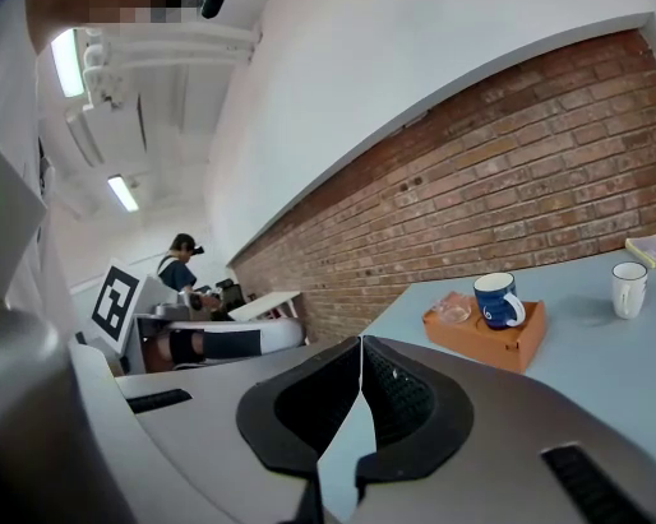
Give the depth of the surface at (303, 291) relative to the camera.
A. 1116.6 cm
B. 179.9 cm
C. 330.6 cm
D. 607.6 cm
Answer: B
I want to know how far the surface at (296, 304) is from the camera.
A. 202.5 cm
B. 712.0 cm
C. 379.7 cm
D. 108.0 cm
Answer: A
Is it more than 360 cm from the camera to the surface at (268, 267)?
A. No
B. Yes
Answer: A
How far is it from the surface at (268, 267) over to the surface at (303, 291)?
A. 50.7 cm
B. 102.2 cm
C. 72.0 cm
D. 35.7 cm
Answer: C
